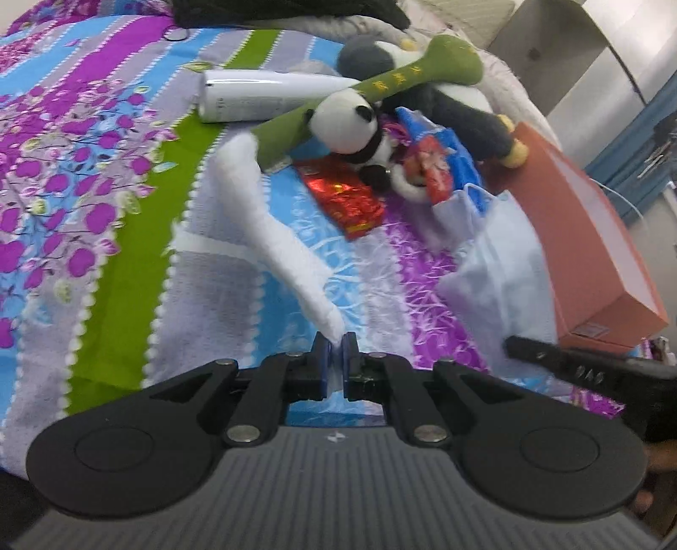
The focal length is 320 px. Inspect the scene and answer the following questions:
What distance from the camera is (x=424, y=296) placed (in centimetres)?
26.3

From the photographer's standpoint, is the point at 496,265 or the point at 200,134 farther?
the point at 200,134

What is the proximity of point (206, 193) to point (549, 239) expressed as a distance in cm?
39.6

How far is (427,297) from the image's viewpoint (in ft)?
0.861

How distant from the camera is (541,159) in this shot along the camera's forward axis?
0.375m

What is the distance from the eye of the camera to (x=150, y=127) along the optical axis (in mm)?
246

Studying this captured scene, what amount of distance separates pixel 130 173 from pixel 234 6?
439 millimetres

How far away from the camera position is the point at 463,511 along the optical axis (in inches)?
1.41

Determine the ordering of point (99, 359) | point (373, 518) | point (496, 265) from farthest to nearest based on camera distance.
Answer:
point (496, 265), point (99, 359), point (373, 518)

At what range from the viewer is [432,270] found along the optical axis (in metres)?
0.296

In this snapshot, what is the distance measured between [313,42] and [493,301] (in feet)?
1.754

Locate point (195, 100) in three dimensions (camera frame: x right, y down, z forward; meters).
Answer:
(-0.159, -0.187, 0.297)

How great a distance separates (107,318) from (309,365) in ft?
0.445

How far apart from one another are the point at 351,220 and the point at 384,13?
59.2 centimetres

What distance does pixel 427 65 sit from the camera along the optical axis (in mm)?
363

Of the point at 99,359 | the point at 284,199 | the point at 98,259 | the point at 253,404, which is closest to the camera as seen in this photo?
the point at 253,404

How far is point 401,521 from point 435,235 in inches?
11.31

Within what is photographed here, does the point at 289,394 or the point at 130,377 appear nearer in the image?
the point at 289,394

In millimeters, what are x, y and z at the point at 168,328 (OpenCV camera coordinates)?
(-101, 37, 168)

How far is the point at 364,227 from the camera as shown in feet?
0.923

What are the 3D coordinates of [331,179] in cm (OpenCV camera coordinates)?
(-0.5, -8.4, 29.8)

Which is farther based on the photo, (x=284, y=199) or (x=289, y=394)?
(x=284, y=199)

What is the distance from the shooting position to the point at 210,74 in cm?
26.0
